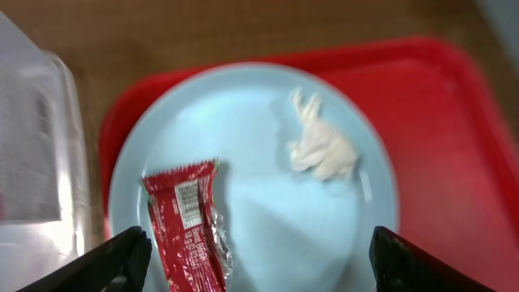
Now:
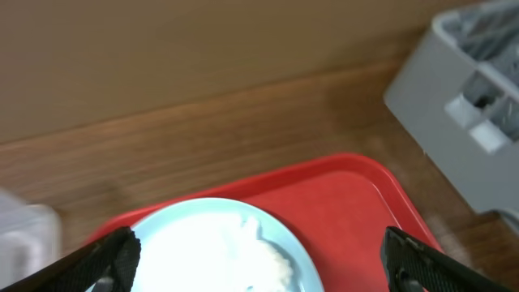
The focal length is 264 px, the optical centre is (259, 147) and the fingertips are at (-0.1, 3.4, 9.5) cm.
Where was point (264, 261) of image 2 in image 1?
[325, 143]
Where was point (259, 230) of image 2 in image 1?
[320, 109]
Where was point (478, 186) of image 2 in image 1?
out of view
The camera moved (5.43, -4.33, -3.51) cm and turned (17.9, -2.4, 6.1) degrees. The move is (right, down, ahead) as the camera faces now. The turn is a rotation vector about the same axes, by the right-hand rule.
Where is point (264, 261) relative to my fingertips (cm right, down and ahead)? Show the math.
Same point in image 1: (325, 143)
Lens distortion: small
With the camera's turn undone = (325, 143) rotated by (-17.9, 2.4, -6.1) degrees = (344, 220)
Parallax in x = 344 − 264 = 80 px
Pixels from centre = 344 − 259 = 85 px
Depth = (focal length × move right − pixels from centre × move ahead) ÷ parallax = (264 × 5.43 − 85 × (-3.51)) ÷ 80 = (1433.52 − (-298.35)) ÷ 80 = 1731.87 ÷ 80 = 21.6 cm
Right of the camera = (x − centre x) × depth ÷ focal length = (264 − 259) × 21.6 ÷ 264 = 0.4 cm
Down from the camera = (y − centre y) × depth ÷ focal length = (261 − 147) × 21.6 ÷ 264 = 9.3 cm
Offset = (right, down, depth) − fingertips = (0.4, 9.3, 21.6) − (-0.1, 3.4, 9.5) = (0.5, 5.9, 12.1) cm
Is that point where the fingertips would close? no
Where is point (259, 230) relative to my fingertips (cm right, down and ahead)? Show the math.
Same point in image 1: (320, 109)
Lens distortion: small
With the camera's turn undone = (320, 109) rotated by (-17.9, 2.4, -6.1) degrees = (332, 185)
Parallax in x = 332 − 259 = 73 px
Pixels from centre = 332 − 259 = 73 px
Depth = (focal length × move right − pixels from centre × move ahead) ÷ parallax = (264 × 5.43 − 73 × (-3.51)) ÷ 73 = (1433.52 − (-256.23)) ÷ 73 = 1689.75 ÷ 73 = 23.1 cm
Right of the camera = (x − centre x) × depth ÷ focal length = (259 − 259) × 23.1 ÷ 264 = 0.0 cm
Down from the camera = (y − centre y) × depth ÷ focal length = (230 − 147) × 23.1 ÷ 264 = 7.3 cm
Offset = (right, down, depth) − fingertips = (0.0, 7.3, 23.1) − (-0.1, 3.4, 9.5) = (0.1, 3.9, 13.6) cm
Is that point where the fingertips would close? no
